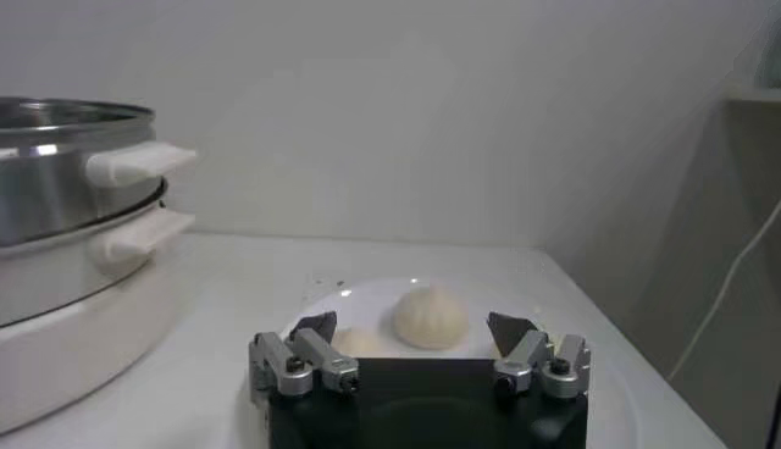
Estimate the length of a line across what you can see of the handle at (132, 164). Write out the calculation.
True span ≈ 9.2 cm
Endpoints: (87, 175), (193, 150)
Span in the image = √((193 - 87)² + (175 - 150)²) = 109 px
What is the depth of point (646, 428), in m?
0.345
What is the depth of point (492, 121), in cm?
63.9
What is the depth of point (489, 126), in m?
0.643
